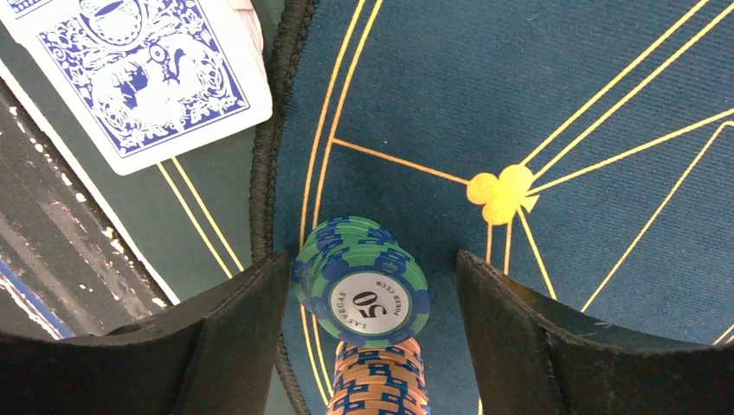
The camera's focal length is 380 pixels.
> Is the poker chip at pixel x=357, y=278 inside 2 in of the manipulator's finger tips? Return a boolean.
True
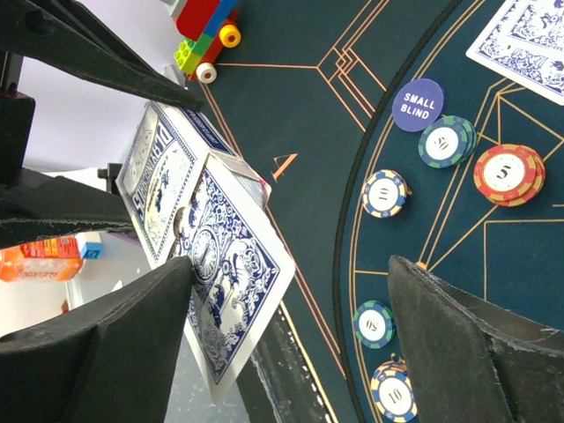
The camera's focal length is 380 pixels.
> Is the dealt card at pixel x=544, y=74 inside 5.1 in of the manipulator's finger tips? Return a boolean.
False
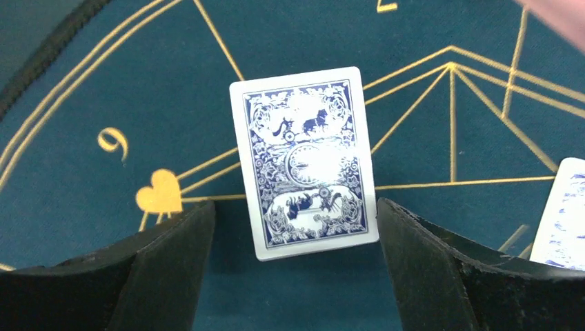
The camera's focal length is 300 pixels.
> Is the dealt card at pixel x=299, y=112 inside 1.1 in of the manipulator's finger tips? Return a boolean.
False
